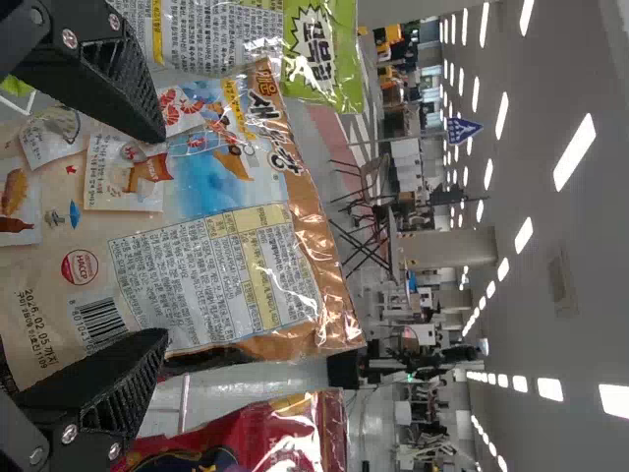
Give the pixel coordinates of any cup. no cup in this image
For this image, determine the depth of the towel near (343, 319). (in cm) towel not found
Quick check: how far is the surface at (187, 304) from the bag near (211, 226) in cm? 4
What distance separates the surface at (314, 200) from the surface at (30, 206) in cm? 13
